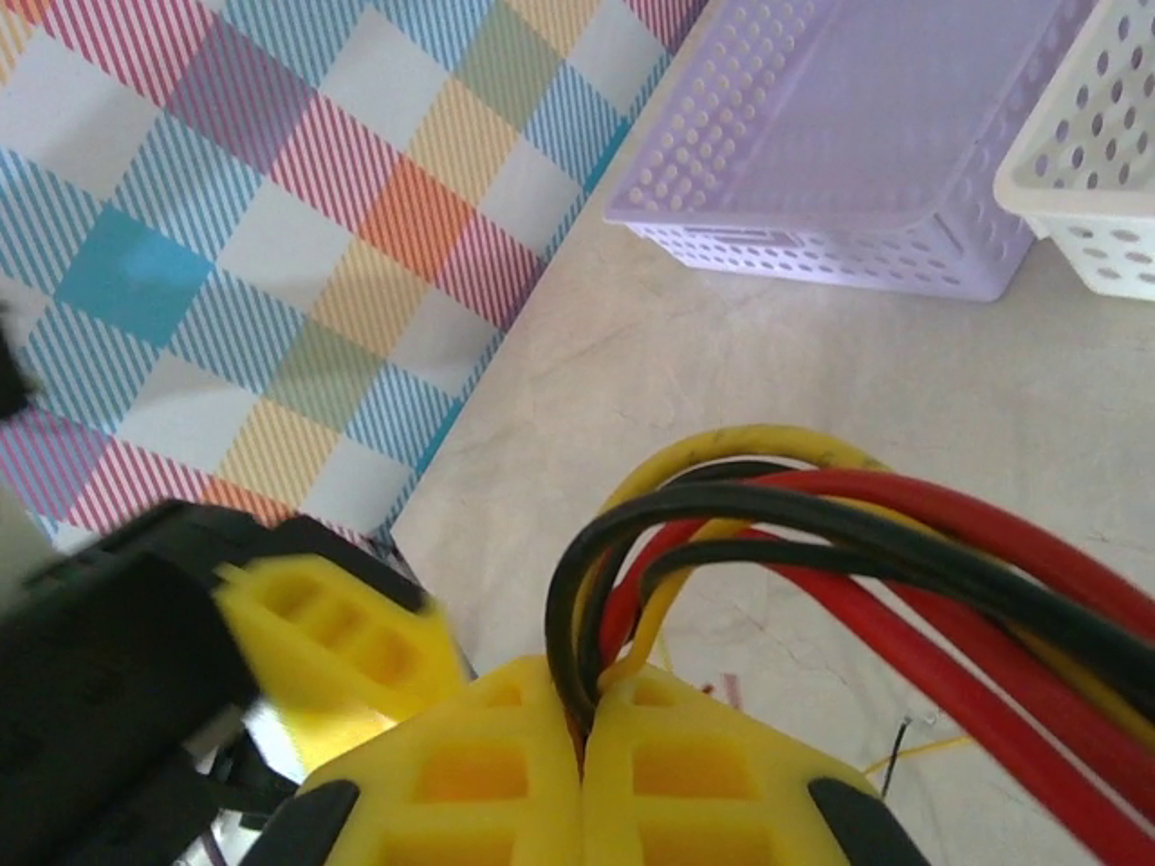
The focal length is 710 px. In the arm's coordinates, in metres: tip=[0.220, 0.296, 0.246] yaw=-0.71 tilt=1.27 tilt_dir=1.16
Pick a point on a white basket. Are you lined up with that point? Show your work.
White basket: at (1076, 172)
Where the gripper would land if lowered vertically: below the image
Gap right in the image ≈ 0.103 m
Gap up in the image ≈ 0.223 m
Image right, in the arm's axes = (cos(yaw), sin(yaw)) = (cos(-0.71), sin(-0.71)) = (0.758, -0.652)
Image up, in the arm's axes = (-sin(yaw), cos(yaw)) = (0.652, 0.758)
Move = gap right × image right + gap up × image up = 0.103 × (0.758, -0.652) + 0.223 × (0.652, 0.758) = (0.223, 0.102) m
Target = tip + move = (0.220, 0.296) + (0.223, 0.102) = (0.443, 0.398) m
Length of the move = √(0.223² + 0.102²) = 0.245 m
Lined up (within 0.02 m)? 0.245 ≥ 0.02, so no
